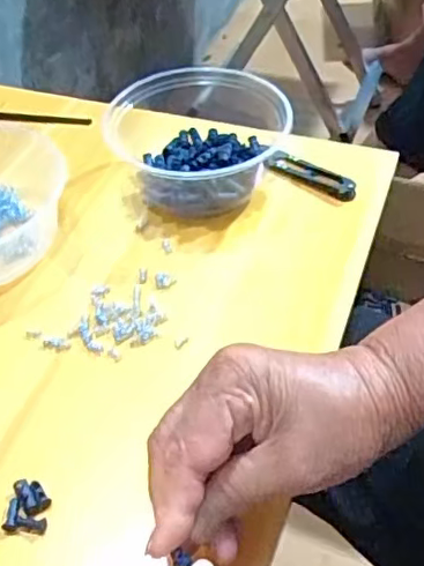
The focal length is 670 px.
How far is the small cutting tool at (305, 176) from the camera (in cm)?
51.7
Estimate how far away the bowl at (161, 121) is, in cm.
51.1
